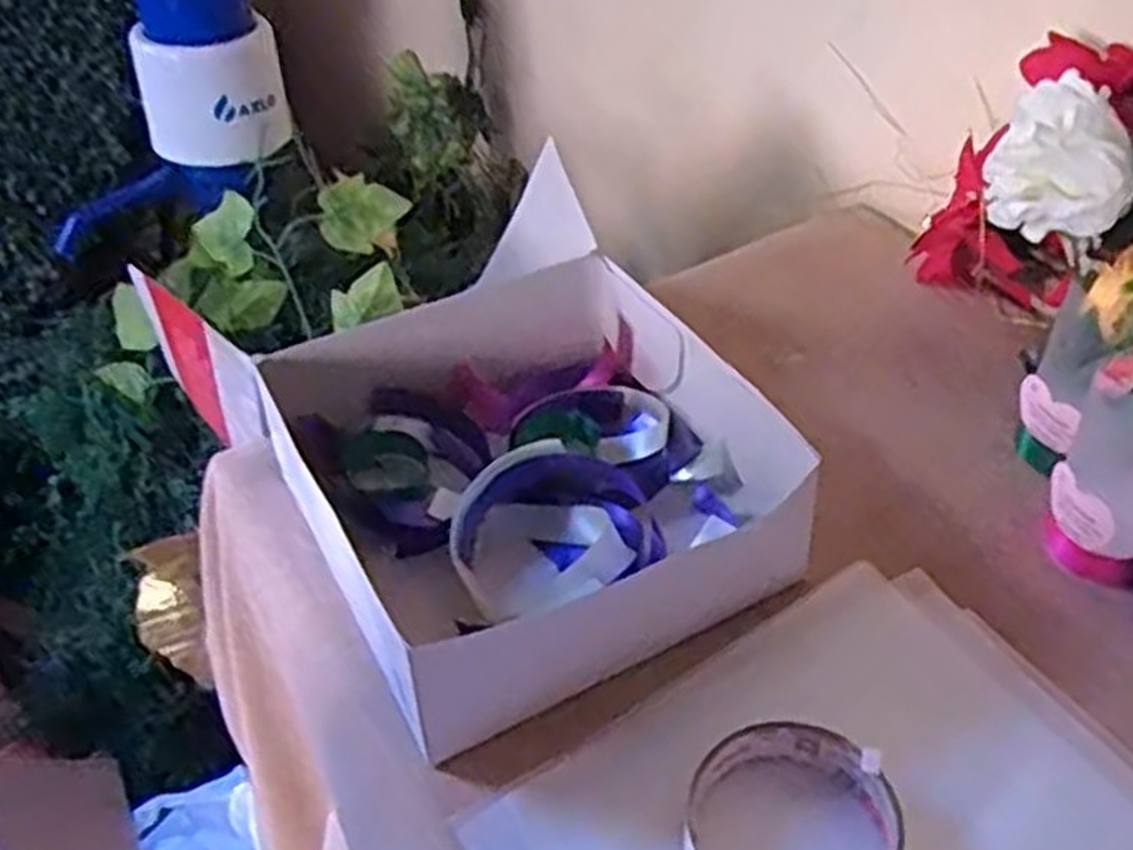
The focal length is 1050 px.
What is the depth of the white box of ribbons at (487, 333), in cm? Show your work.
Edges: (132, 271), (453, 758)
Actual span ≈ 29.5 cm
Apparent span = √((453 − 132)² + (758 − 271)²) = 583 px
Distance = focal length × actual span ÷ apparent span = 1050 × 29.5 ÷ 583 = 53.1 cm
